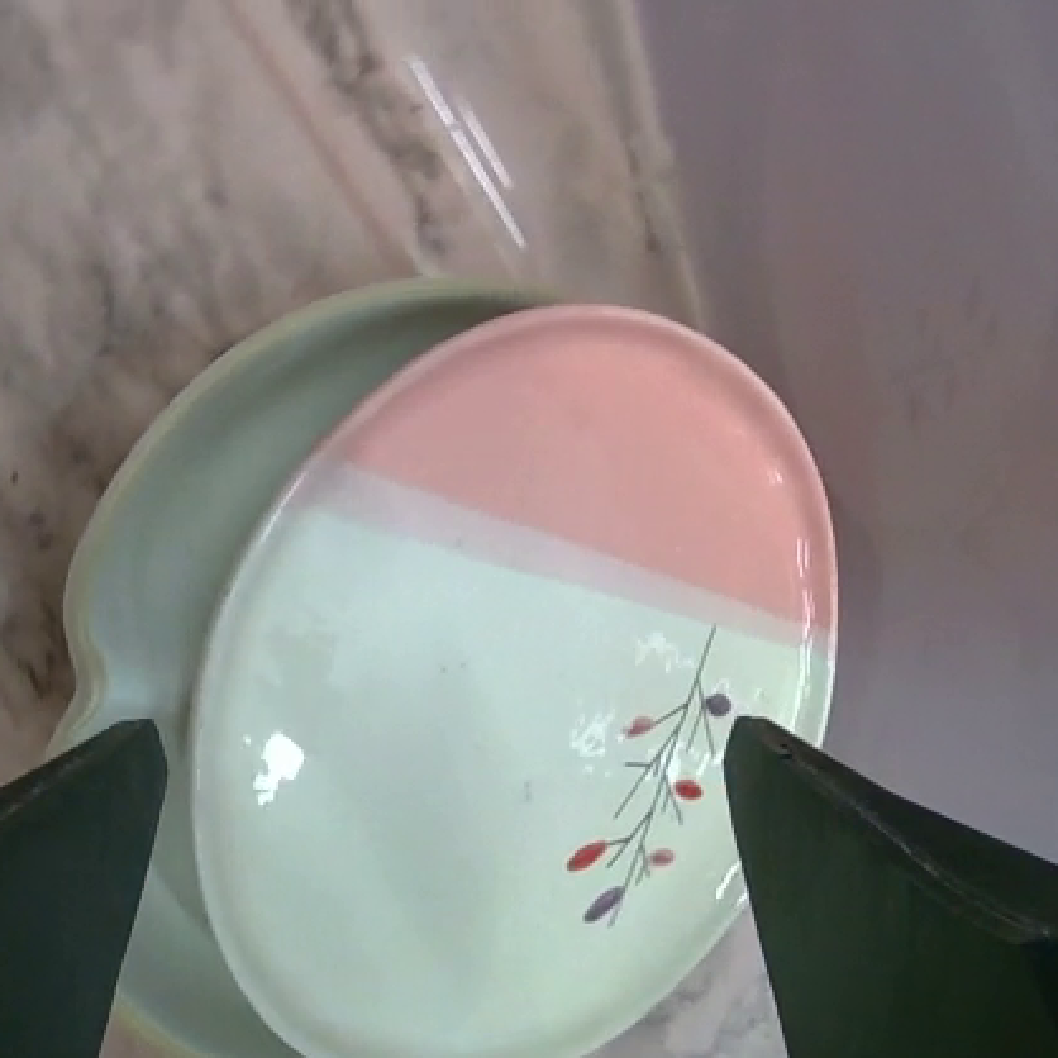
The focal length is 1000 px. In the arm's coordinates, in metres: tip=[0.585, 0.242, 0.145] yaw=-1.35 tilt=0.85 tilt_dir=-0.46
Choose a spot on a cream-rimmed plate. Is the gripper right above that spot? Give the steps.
Cream-rimmed plate: pixel (504, 618)
Spot straight below the gripper: (246, 640)
Error right in the image ≈ 0.066 m
Error up in the image ≈ -0.006 m (as if seen from straight overhead; perspective puts the point's pixel above the landing spot)
Image right, in the arm's axes = (cos(yaw), sin(yaw)) = (cos(-1.35), sin(-1.35)) = (0.219, -0.976)
Image up, in the arm's axes = (-sin(yaw), cos(yaw)) = (0.976, 0.219)
Move = error right × image right + error up × image up = 0.066 × (0.219, -0.976) + (-0.006) × (0.976, 0.219) = (0.009, -0.066) m
Goal = tip + move = (0.585, 0.242) + (0.009, -0.066) = (0.594, 0.176) m
Distance to move = √(0.009² + (-0.066)²) = 0.067 m
Lined up (within 0.02 m)? 0.067 ≥ 0.02, so no
